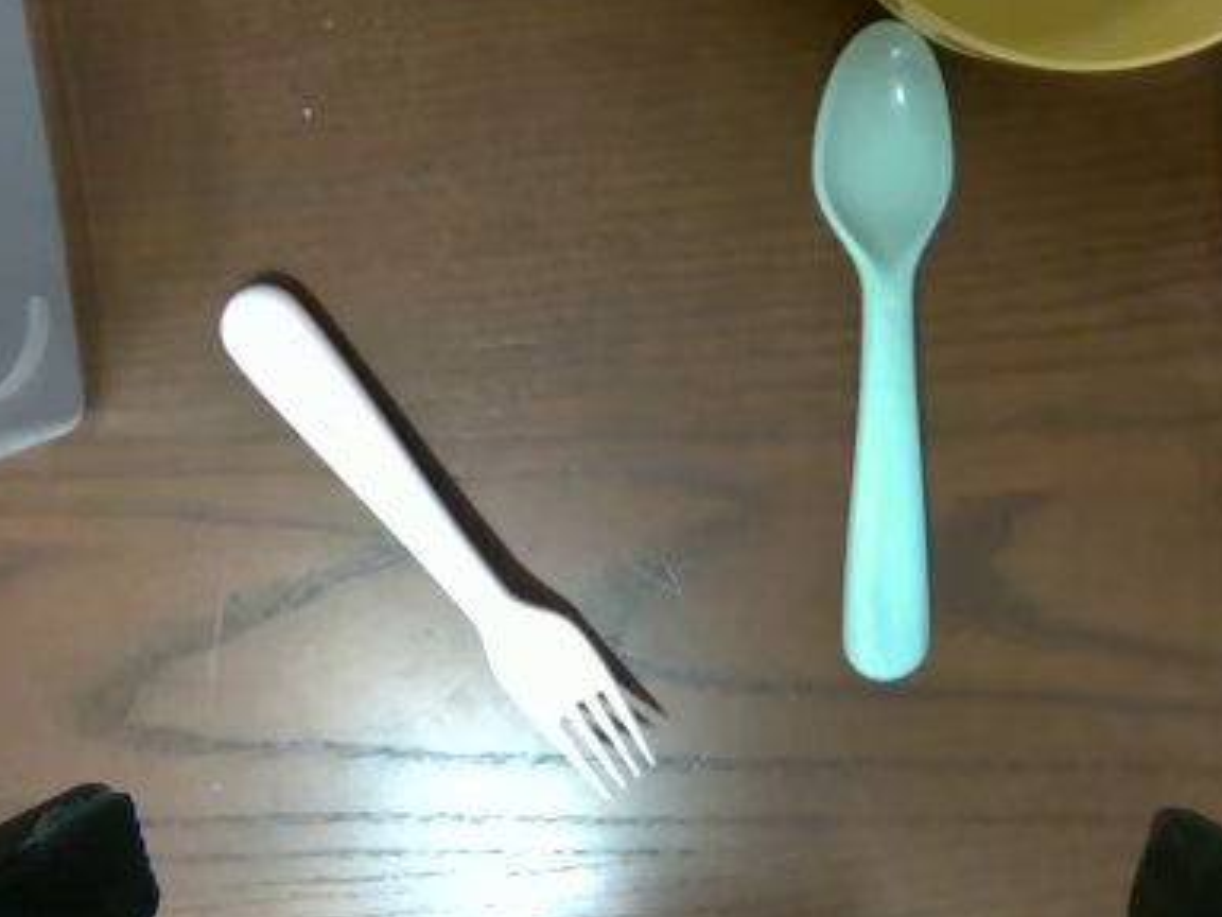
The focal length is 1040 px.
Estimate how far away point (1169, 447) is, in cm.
26.4
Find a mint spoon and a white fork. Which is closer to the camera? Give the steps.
Mint spoon: at (883, 116), depth ≈ 24.2 cm
White fork: at (552, 670), depth ≈ 27.7 cm
Comparison: 24.2 < 27.7
Closer: mint spoon
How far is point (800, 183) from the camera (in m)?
0.254
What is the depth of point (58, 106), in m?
0.255
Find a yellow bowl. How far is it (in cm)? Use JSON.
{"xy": [1039, 1], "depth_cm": 23.5}
